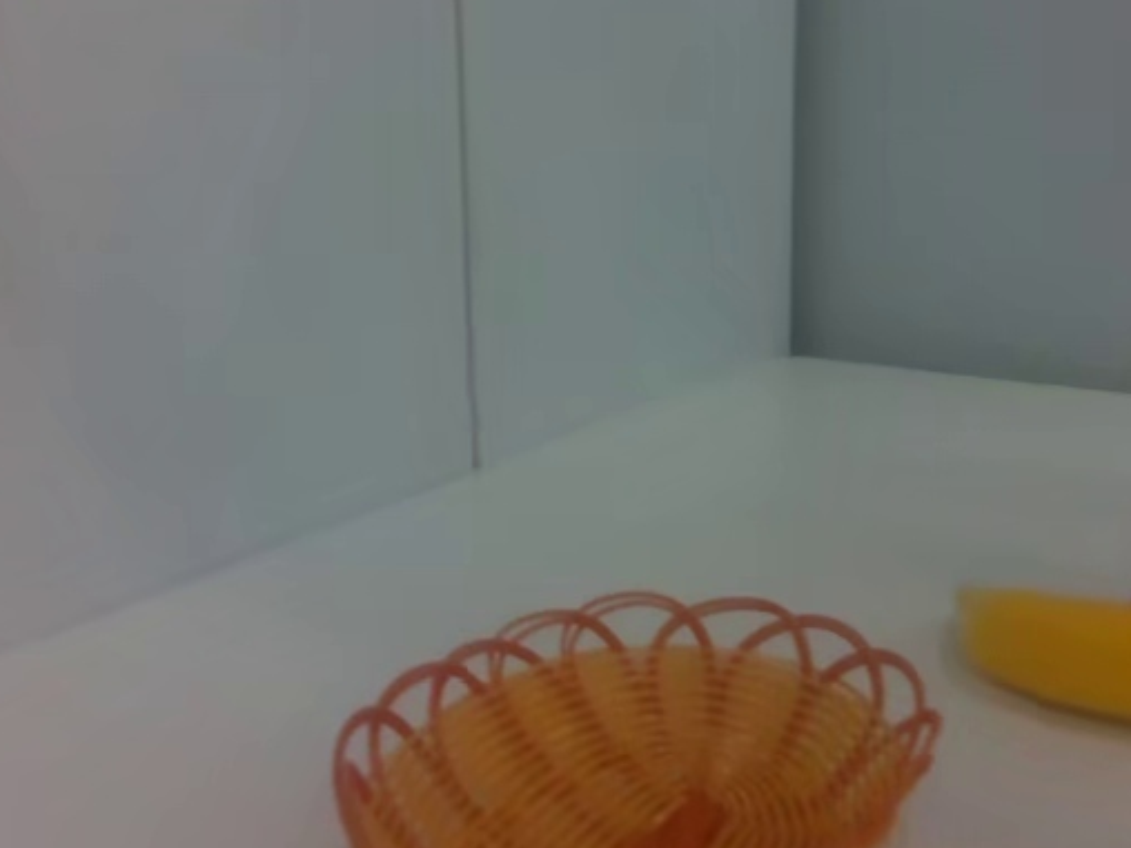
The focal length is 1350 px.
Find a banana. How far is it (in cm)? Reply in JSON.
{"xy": [1074, 653], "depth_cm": 44.2}
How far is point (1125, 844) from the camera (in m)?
0.379
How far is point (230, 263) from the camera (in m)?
0.579
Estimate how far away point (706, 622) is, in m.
0.534
